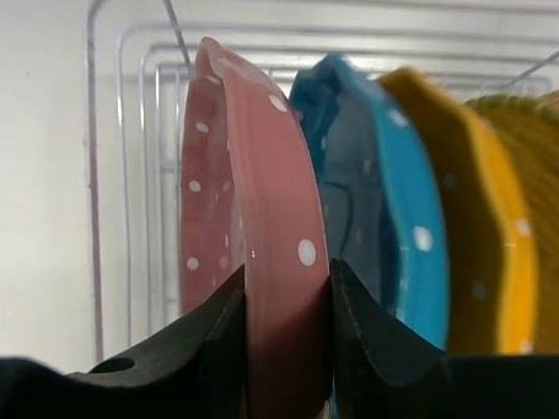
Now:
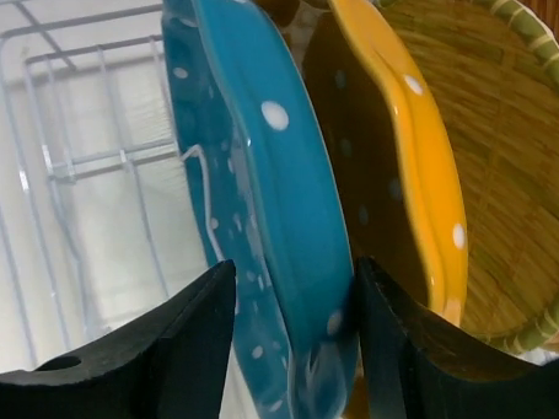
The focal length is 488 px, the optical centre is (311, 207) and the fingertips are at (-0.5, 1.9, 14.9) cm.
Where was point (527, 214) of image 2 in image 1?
out of view
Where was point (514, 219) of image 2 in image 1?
[558, 320]
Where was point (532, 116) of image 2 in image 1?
out of view
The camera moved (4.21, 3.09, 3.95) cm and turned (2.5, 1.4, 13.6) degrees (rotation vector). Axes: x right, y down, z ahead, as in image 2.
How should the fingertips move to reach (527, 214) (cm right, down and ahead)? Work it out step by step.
In image 1: out of view, so can't triangulate
Estimated depth ≈ 18.5 cm
Right of the camera = (x - centre x) · depth / focal length = (527 - 311) · 18.5 / 488 = 8.2 cm
Down from the camera = (y - centre y) · depth / focal length = (214 - 207) · 18.5 / 488 = 0.3 cm
Offset = (right, down, depth) - fingertips = (8.2, 0.3, 18.5) - (-0.5, 1.9, 14.9) = (8.7, -1.6, 3.6) cm
Is that point where the fingertips would close? no
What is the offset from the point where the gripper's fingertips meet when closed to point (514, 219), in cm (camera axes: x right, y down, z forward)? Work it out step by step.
In image 1: (558, 320)
Lens distortion: small
Corrected for the turn = (558, 320) rotated by (-2.5, -1.4, -13.6) degrees = (567, 281)
Parallax in y = 281 - 219 = 62 px
Pixels from centre = 281 - 207 = 74 px
Depth = (focal length · move down - pixels from centre · move ahead) / parallax = (488 · 3.09 - 74 · 3.95) / 62 = (1507.92 - 292.3) / 62 = 1215.62 / 62 = 19.6 cm
Right of the camera = (x - centre x) · depth / focal length = (514 - 311) · 19.6 / 488 = 8.2 cm
Down from the camera = (y - centre y) · depth / focal length = (219 - 207) · 19.6 / 488 = 0.5 cm
Offset = (right, down, depth) - fingertips = (8.2, 0.5, 19.6) - (-0.5, 1.9, 14.9) = (8.7, -1.4, 4.7) cm
Is that point where the fingertips would close? no
